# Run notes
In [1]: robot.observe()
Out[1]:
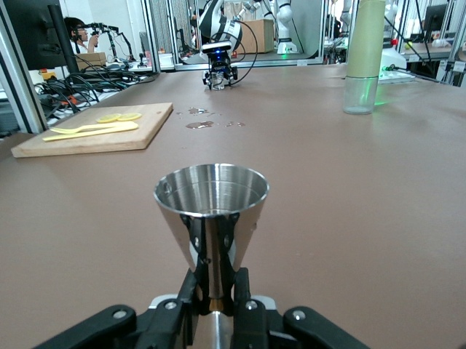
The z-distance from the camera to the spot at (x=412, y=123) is 57.0 cm.
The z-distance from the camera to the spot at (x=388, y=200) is 31.9 cm.
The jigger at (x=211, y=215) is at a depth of 10.1 cm.
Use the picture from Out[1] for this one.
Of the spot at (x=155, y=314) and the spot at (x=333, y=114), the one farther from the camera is the spot at (x=333, y=114).
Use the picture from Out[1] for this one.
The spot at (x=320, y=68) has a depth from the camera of 156.6 cm.
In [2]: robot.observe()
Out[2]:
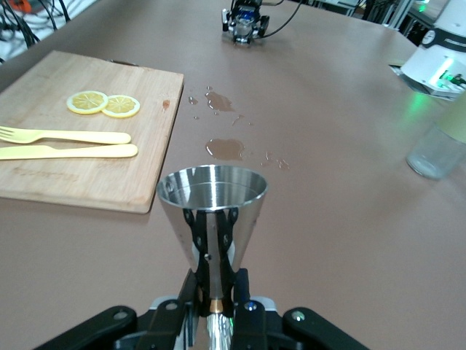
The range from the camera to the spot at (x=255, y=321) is 10.6 cm.
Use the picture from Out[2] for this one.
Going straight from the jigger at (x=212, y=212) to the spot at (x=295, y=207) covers 30.3 cm.
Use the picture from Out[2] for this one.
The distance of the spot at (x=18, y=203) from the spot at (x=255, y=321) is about 31.3 cm.
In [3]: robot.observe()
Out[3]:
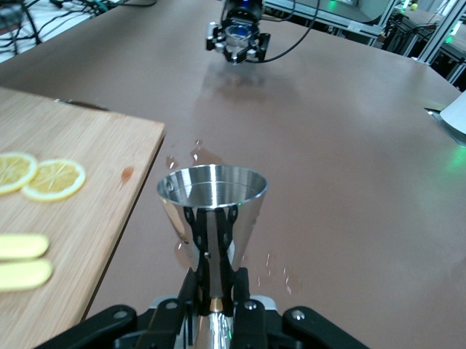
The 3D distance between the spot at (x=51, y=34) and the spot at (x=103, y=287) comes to 60.6 cm.
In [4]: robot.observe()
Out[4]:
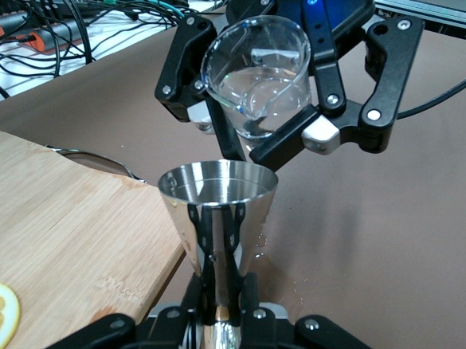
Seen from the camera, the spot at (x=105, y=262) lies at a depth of 21.6 cm.
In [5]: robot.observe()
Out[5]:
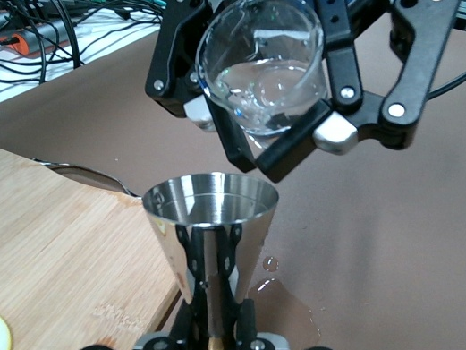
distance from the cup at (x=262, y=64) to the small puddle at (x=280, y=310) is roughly 16.5 cm
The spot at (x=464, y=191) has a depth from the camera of 37.2 cm.
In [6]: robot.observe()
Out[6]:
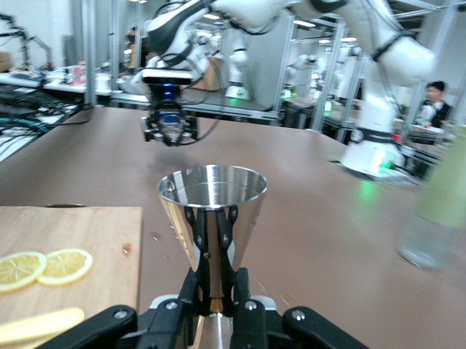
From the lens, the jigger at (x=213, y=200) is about 13.8 cm away.
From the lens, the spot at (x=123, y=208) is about 47.0 cm away.
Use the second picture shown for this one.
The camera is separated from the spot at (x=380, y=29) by 132.4 cm.
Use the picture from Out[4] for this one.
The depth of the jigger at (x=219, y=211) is 10.3 cm.
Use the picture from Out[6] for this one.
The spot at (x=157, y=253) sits 40.0 cm from the camera.
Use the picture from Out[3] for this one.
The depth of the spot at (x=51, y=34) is 59.9 cm.
